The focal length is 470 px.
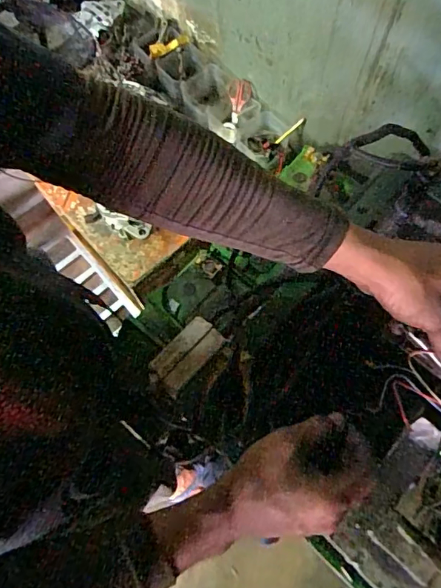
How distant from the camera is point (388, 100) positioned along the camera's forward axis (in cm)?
73.1

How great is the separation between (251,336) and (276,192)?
0.321 metres

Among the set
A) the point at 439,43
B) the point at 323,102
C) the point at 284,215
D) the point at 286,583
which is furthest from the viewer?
the point at 286,583

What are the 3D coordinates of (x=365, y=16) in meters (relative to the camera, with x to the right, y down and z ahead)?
(0.217, -0.418, 0.636)

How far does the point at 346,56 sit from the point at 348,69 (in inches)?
1.00

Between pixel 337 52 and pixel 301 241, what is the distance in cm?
53.2

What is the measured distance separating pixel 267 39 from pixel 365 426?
698 millimetres

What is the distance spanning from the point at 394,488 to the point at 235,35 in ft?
2.738

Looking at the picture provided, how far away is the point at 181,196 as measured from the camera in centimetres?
35.7

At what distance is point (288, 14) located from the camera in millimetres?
741

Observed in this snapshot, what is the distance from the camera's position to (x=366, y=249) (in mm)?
360

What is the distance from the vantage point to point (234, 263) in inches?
33.86

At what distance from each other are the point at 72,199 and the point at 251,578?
1.022 m

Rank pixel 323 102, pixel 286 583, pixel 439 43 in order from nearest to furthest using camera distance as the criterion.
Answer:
pixel 439 43
pixel 323 102
pixel 286 583

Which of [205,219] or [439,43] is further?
[439,43]

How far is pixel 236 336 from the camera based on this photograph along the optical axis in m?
0.648

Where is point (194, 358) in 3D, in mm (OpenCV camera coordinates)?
(-32, 78, 649)

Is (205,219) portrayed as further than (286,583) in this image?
No

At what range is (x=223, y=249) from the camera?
0.865 m

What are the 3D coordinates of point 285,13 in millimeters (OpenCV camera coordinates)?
(112, -488, 744)

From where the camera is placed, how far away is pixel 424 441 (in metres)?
0.540

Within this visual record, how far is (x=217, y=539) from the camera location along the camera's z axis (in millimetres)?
384

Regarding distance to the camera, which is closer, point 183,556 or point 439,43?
point 183,556
